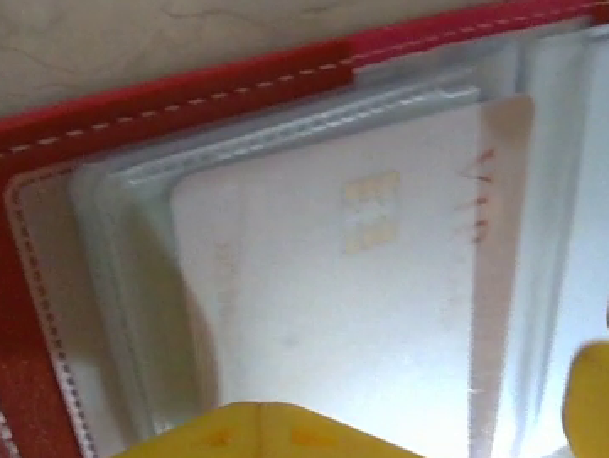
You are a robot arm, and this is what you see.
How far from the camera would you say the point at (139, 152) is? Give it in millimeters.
79 millimeters
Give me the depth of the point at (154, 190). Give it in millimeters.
79 millimeters
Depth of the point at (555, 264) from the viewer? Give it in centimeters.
12.3 centimeters
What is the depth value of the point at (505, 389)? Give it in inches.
5.2 inches
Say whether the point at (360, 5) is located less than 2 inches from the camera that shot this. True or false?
False
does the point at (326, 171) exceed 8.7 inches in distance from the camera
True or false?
False
